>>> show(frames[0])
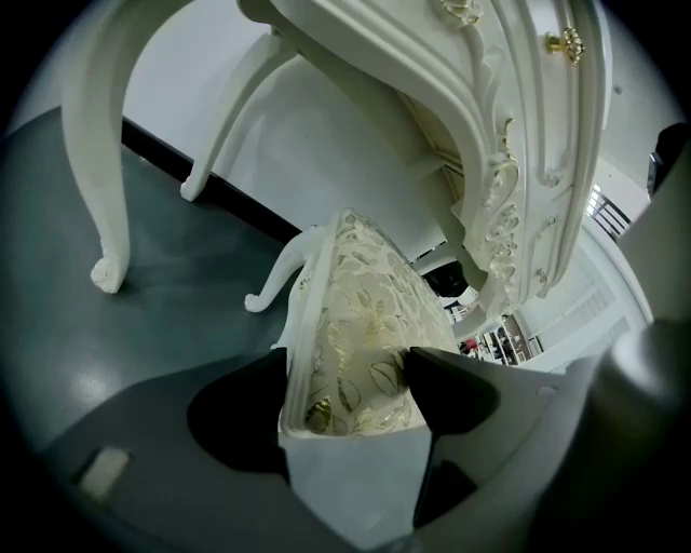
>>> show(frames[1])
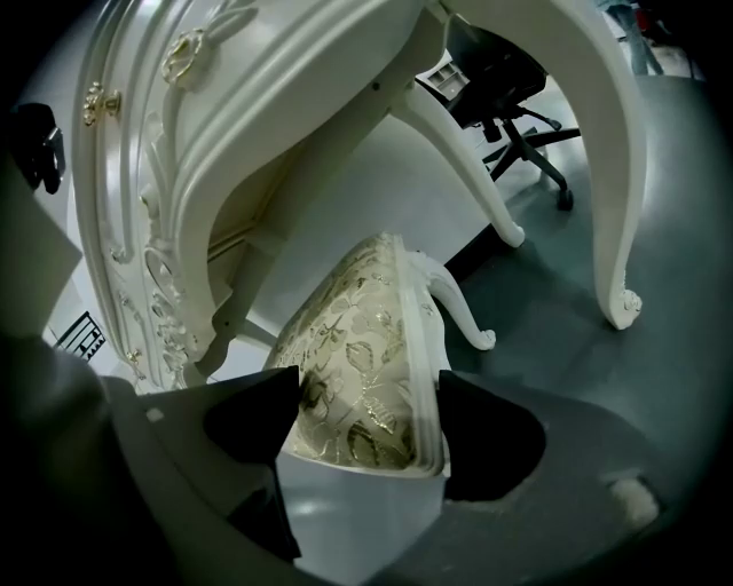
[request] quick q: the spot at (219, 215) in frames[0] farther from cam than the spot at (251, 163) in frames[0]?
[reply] Yes
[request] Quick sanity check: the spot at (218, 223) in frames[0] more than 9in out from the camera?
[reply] Yes
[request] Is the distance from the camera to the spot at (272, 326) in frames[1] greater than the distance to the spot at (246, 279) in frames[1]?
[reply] Yes
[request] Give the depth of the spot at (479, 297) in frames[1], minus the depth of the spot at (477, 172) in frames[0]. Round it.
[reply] 16in
